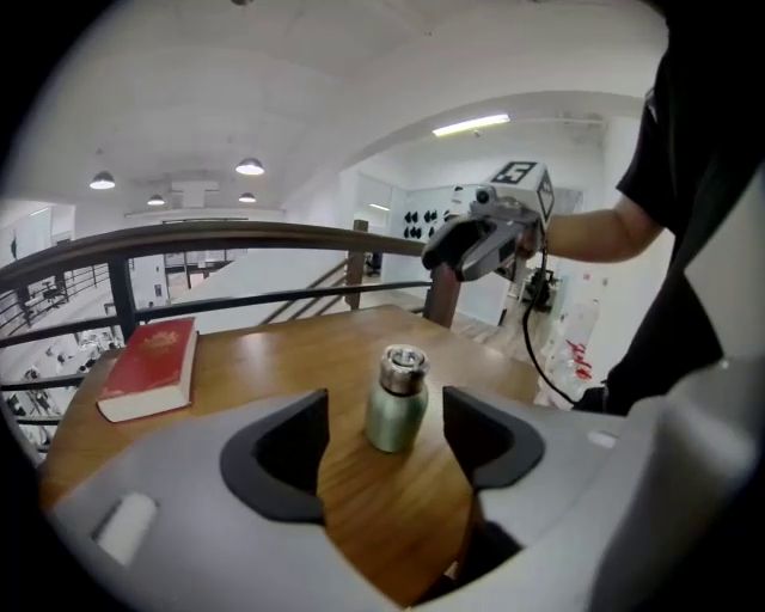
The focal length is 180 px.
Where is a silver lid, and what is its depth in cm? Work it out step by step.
Pixel: (404, 366)
Edge pixels: (402, 395), (405, 346)
Apparent size = sqrt((405 - 402)^2 + (395 - 346)^2) = 49 px
Physical size ≈ 4.9 cm
Depth = focal length * physical size / apparent size = 180 * 4.9 / 49 = 18.0 cm
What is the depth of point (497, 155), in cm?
211.9
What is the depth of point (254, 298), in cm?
49.3
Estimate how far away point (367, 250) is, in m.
0.71
